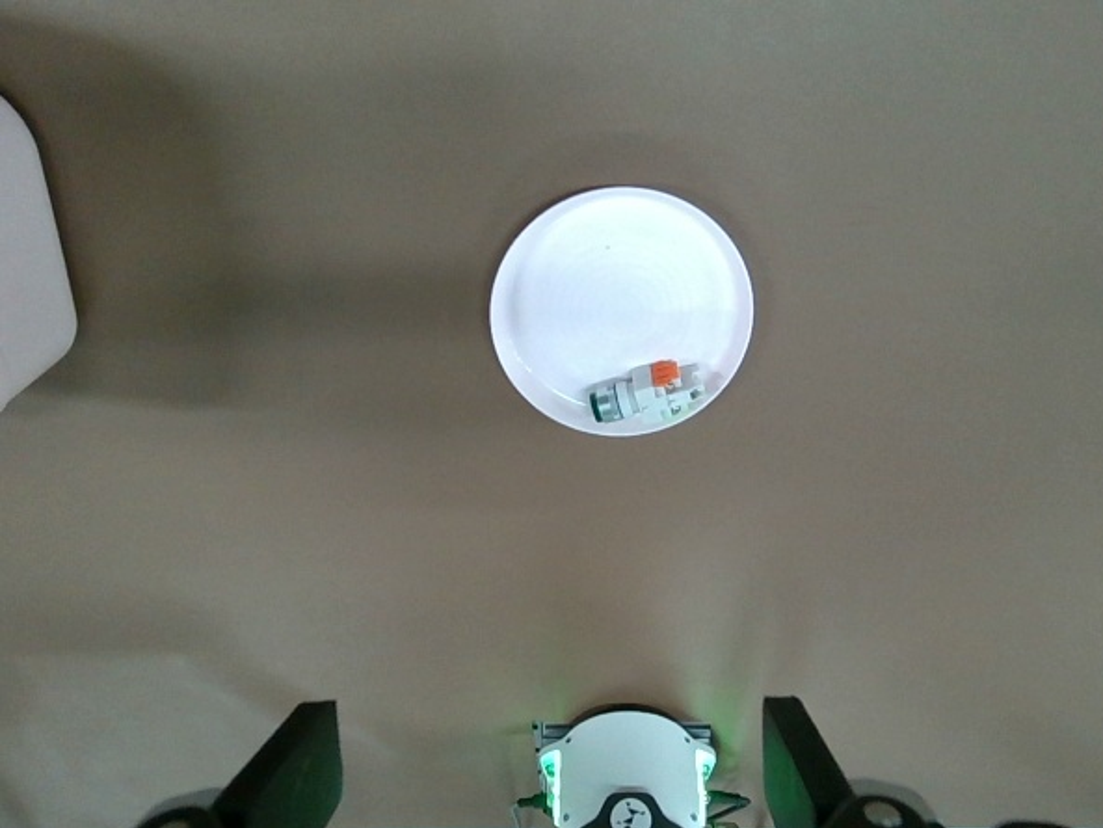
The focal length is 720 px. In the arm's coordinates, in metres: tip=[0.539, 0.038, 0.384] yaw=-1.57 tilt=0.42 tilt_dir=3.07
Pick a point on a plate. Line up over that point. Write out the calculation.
Plate: pixel (624, 278)
Going straight down, the gripper lands at: (595, 249)
Offset right in the image ≈ 0.020 m
Offset up in the image ≈ -0.020 m
Image right, in the arm's axes = (cos(yaw), sin(yaw)) = (cos(-1.57), sin(-1.57)) = (0.001, -1.000)
Image up, in the arm's axes = (-sin(yaw), cos(yaw)) = (1.000, 0.001)
Move = offset right · image right + offset up · image up = 0.020 · (0.001, -1.000) + (-0.020) · (1.000, 0.001) = (-0.020, -0.020) m
New position = tip + move = (0.539, 0.038) + (-0.020, -0.020) = (0.519, 0.018) m
Distance to move = √((-0.020)² + (-0.020)²) = 0.028 m
Already lined up (within 0.02 m)? 0.028 ≥ 0.02, so no
